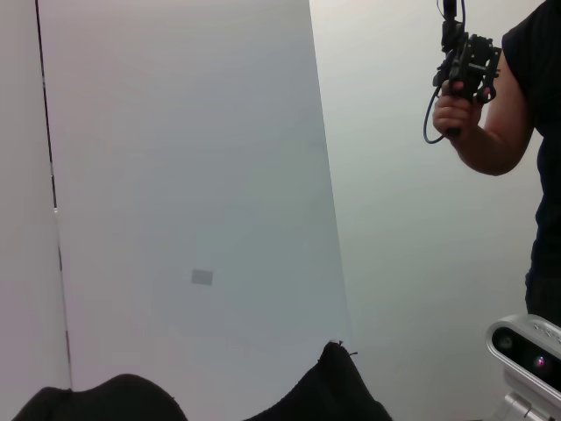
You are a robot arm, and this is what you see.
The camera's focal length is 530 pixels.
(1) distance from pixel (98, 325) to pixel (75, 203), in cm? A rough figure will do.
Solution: 18
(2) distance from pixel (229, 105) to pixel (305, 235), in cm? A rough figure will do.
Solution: 22
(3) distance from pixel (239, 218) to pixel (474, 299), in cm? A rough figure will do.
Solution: 142
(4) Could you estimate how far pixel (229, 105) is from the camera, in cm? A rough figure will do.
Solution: 80
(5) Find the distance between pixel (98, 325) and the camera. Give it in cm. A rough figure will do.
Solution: 77
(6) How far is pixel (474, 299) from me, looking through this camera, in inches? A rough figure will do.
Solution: 76
